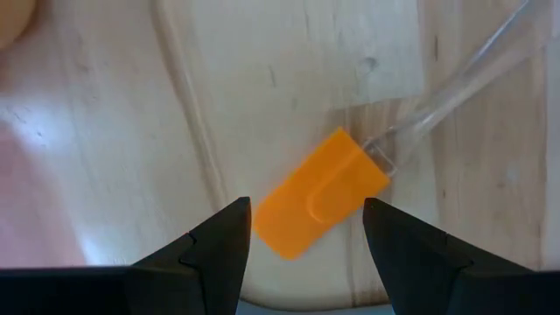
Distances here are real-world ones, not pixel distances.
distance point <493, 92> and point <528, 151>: 2.9 cm
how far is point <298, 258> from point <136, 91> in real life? 10.7 cm
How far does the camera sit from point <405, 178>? 12.1 cm
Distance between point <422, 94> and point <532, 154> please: 5.1 cm
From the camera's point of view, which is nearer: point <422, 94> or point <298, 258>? point <422, 94>
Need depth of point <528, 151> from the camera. 11.3 cm
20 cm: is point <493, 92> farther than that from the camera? no
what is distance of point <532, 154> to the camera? 11.4 cm
